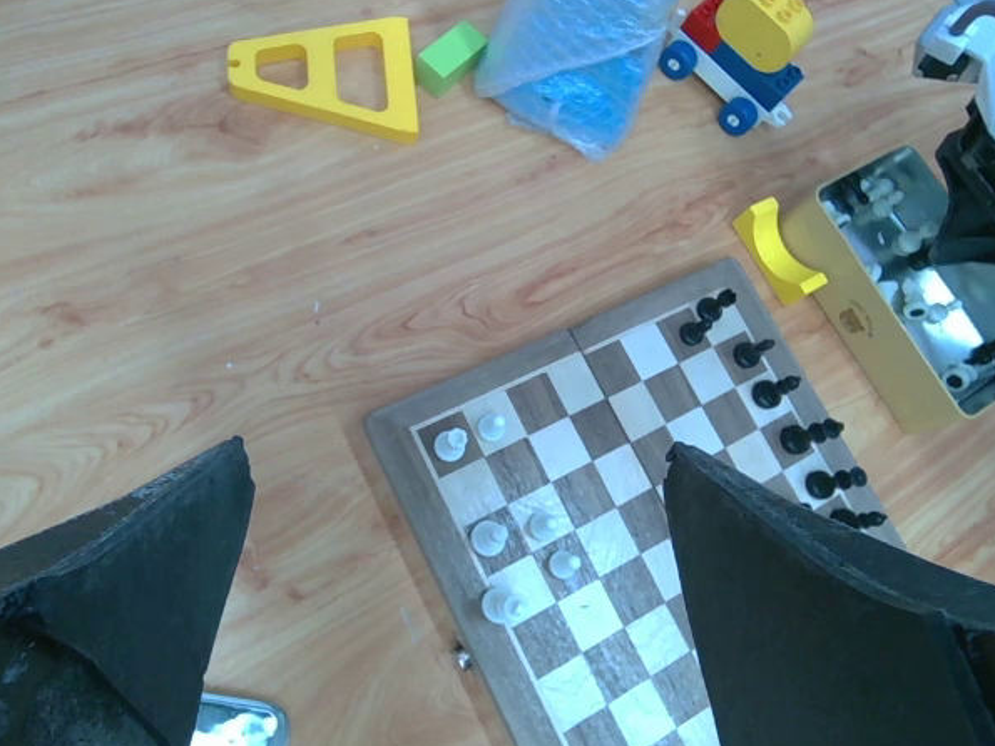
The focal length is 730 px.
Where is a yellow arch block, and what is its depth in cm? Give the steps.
Pixel: (793, 278)
Edges: (749, 207), (807, 295)
Span in the image = sqrt((807 - 749)^2 + (295 - 207)^2) = 105 px
Physical span ≈ 7.6 cm
Depth = focal length * physical span / span in the image = 730 * 7.6 / 105 = 52.8 cm
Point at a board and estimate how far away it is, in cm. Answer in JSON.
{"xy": [606, 392], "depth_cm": 45.4}
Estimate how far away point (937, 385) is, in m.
0.49
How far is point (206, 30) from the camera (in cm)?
49.5
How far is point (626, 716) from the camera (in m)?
0.40
